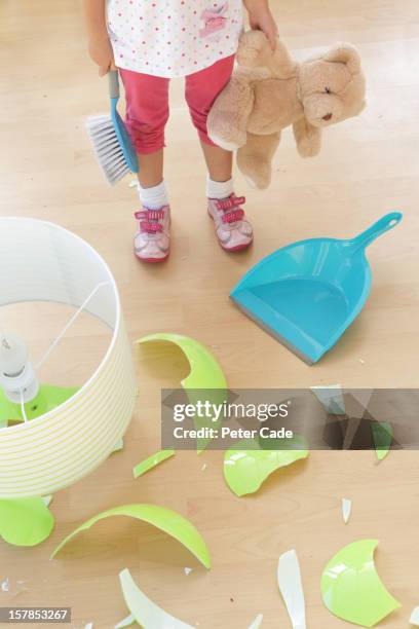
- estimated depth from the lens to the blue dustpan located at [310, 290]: 2.16 metres
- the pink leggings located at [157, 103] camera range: 2.04 metres
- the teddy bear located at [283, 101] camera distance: 1.99 metres
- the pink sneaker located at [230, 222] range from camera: 2.22 metres
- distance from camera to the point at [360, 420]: 2.02 metres
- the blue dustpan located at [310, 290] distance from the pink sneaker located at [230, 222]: 0.20 metres
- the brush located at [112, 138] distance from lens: 2.09 metres
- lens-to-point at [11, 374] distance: 1.76 metres
